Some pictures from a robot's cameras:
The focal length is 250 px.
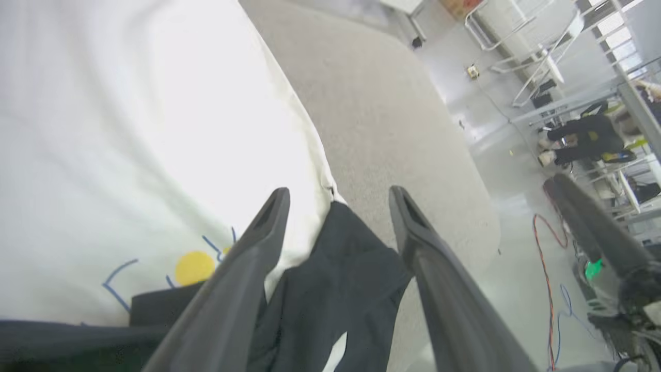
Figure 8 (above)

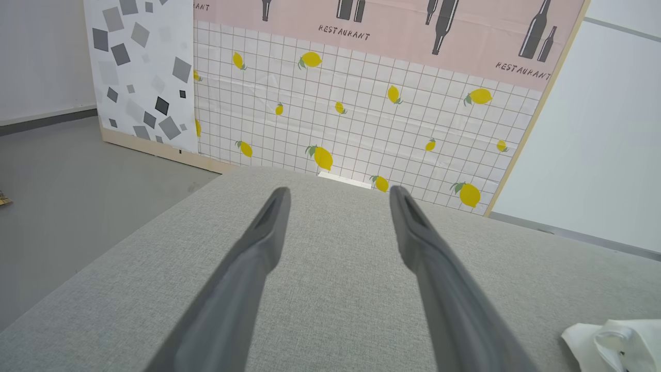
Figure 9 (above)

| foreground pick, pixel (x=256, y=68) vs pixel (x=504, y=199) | Pixel (x=256, y=68). |
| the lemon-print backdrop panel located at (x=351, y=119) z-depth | 0.947 m. |
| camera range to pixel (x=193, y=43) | 0.955 m. |
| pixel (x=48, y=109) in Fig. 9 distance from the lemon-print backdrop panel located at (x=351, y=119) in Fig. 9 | 1.705 m. |
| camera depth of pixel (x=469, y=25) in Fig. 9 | 0.768 m. |
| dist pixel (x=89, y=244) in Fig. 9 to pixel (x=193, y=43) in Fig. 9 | 0.787 m. |
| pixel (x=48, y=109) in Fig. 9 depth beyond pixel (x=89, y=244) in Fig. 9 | 0.581 m. |
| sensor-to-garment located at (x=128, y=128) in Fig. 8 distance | 0.173 m. |
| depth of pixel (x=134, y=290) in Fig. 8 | 0.145 m. |
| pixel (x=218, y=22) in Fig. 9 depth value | 0.905 m. |
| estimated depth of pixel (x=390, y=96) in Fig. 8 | 0.408 m. |
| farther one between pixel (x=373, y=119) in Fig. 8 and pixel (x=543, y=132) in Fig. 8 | Pixel (x=543, y=132) in Fig. 8. |
